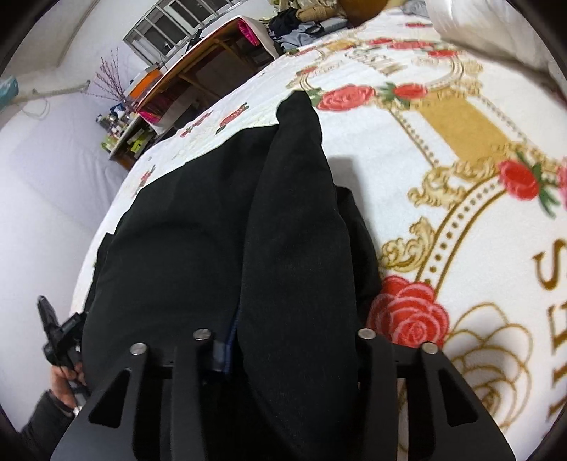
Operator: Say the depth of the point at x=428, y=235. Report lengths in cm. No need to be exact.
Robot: 13 centimeters or so.
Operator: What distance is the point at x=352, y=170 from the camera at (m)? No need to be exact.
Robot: Looks like 0.19 meters.
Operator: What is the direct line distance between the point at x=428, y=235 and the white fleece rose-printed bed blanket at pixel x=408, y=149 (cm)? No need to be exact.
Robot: It comes to 9 centimeters.
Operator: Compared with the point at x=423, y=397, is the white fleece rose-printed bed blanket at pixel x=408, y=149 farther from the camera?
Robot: Yes.
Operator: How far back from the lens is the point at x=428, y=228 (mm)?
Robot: Its depth is about 131 millimeters.
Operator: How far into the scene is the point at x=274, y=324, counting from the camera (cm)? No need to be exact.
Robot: It's 9 centimeters away.
